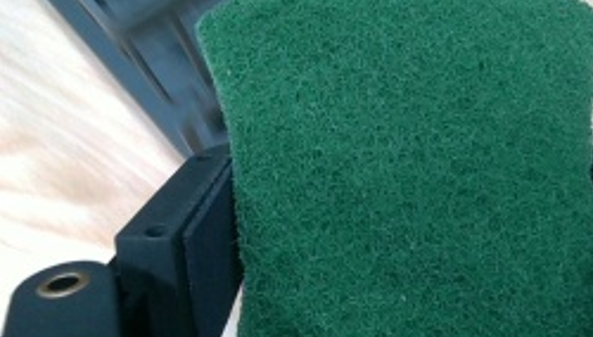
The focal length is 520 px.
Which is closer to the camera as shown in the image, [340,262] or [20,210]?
[340,262]

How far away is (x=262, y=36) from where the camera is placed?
0.082 m

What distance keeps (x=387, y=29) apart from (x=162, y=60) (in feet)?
0.560

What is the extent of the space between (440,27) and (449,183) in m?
0.025

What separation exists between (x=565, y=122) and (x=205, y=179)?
5.8cm

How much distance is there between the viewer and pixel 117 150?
243mm

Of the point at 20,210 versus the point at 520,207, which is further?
the point at 20,210

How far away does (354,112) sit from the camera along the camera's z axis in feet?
0.256

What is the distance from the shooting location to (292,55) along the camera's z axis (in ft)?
0.264

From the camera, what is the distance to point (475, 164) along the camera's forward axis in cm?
7.4

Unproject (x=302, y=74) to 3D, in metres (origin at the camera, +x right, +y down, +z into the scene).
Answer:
(0.001, -0.014, 0.080)

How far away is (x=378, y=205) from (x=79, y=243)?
0.593 feet

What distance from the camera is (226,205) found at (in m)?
0.083

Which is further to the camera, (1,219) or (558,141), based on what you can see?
(1,219)

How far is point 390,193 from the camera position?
0.245 ft

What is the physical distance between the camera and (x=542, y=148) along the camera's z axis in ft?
0.246

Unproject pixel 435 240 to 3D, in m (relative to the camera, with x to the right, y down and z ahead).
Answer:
(0.020, 0.010, 0.072)

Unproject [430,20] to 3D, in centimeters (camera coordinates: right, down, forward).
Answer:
(2.1, -2.4, 8.0)

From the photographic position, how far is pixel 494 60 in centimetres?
7.8

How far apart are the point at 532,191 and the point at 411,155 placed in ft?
0.063
